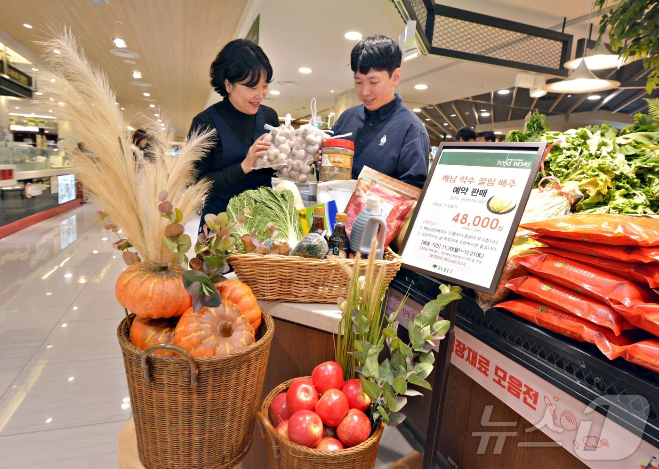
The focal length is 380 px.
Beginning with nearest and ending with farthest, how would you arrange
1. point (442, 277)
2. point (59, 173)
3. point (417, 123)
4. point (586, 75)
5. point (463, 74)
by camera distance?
point (442, 277) < point (417, 123) < point (586, 75) < point (463, 74) < point (59, 173)

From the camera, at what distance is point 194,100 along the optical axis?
14.0 meters

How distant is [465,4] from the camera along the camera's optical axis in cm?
427

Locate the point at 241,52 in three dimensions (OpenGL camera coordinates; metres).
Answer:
(-0.42, 0.86, -1.81)

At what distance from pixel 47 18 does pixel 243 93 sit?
301 inches

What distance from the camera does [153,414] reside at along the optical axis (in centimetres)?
89

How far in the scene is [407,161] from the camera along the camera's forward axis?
5.52 ft

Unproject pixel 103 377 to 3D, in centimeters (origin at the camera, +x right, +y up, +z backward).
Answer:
(-137, -87, -230)

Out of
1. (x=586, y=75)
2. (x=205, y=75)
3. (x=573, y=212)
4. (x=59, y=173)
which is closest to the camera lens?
(x=573, y=212)

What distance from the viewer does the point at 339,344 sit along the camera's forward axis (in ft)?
3.36

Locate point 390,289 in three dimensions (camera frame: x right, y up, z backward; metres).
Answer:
(0.22, -0.20, -1.40)

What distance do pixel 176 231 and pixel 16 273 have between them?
4179mm

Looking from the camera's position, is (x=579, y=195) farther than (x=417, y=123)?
No

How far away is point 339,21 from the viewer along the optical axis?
4902 millimetres

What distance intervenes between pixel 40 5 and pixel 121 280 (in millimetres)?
7832

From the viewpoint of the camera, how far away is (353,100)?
8852 mm

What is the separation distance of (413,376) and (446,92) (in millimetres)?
8427

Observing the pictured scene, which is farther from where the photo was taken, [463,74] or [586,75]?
[463,74]

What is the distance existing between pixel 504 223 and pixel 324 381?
599mm

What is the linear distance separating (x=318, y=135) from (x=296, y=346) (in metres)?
0.88

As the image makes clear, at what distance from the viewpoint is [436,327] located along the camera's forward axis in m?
0.92

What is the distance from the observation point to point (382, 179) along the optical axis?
1372 millimetres

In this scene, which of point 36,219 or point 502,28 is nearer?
point 502,28
